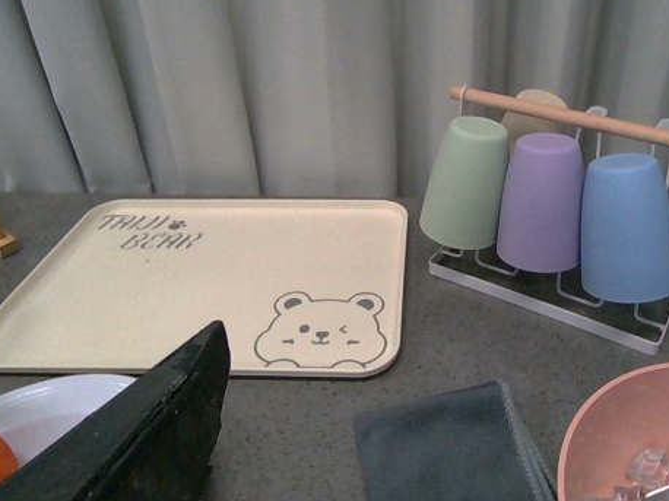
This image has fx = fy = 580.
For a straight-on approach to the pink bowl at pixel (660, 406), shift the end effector 0.146 m to the right and 0.217 m down.
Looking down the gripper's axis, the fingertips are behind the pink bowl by 0.172 m.
